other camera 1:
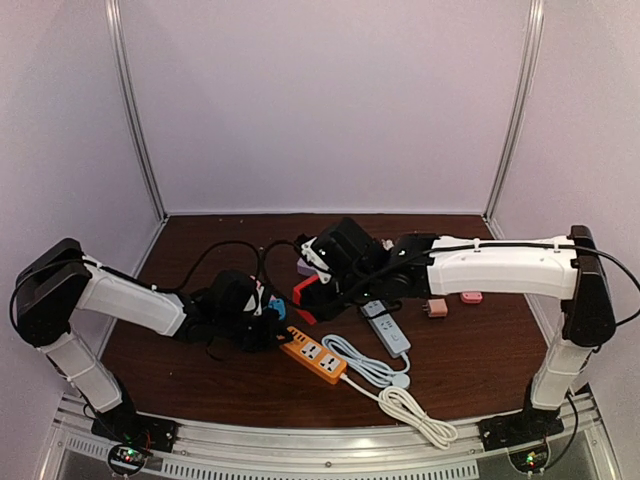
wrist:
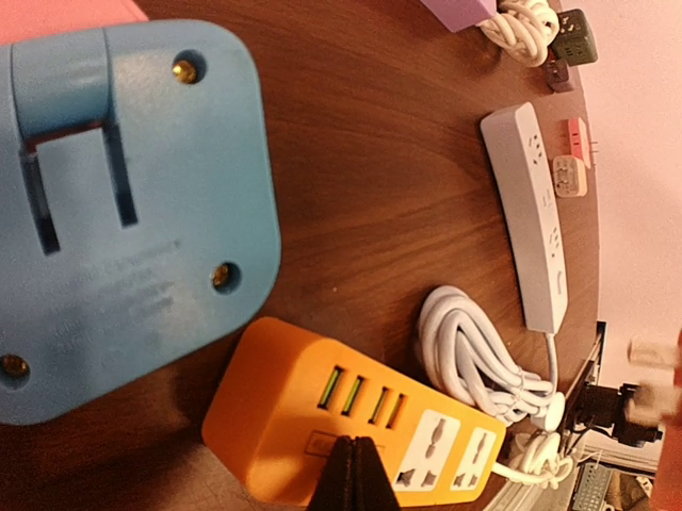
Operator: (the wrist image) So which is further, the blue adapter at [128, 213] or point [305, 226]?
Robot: From the camera's viewpoint, the farther of the blue adapter at [128, 213] and point [305, 226] is point [305, 226].
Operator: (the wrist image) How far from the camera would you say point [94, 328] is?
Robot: Relative to the camera, point [94, 328] sits at a depth of 4.4 cm.
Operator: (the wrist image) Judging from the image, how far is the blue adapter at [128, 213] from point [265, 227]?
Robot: A string stretched from the blue adapter at [128, 213] to point [265, 227] would measure 2.5 cm.
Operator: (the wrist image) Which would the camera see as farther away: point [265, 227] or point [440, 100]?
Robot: Between point [265, 227] and point [440, 100], the object deeper in the scene is point [440, 100].
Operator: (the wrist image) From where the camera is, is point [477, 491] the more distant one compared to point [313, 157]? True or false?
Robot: True
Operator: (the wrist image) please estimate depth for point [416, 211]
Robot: Looking through the camera, point [416, 211] is about 16.3 cm away.
